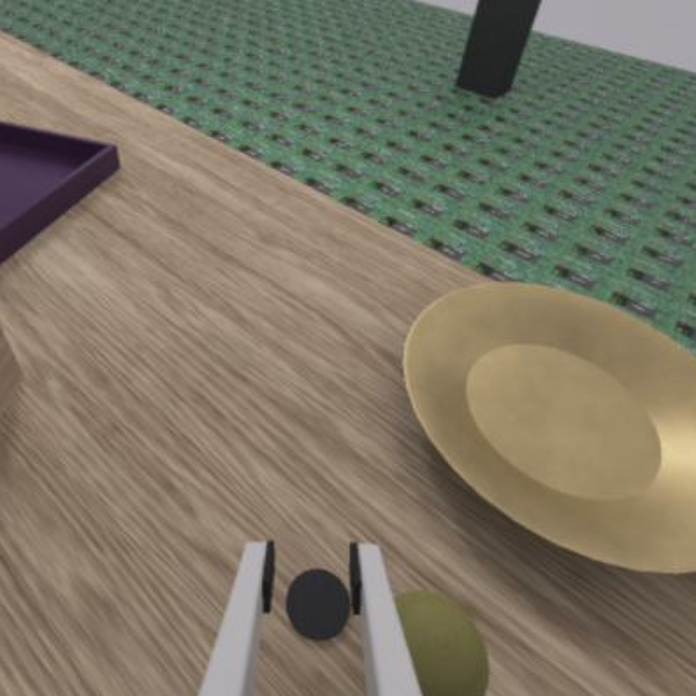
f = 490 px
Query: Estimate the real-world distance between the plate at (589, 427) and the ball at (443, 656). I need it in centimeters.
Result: 16.4 cm
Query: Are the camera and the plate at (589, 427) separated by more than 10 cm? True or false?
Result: True
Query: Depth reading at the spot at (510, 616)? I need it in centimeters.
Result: 20.8 cm
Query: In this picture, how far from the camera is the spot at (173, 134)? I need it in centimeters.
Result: 46.7 cm
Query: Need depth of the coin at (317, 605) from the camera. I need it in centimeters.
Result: 19.6 cm
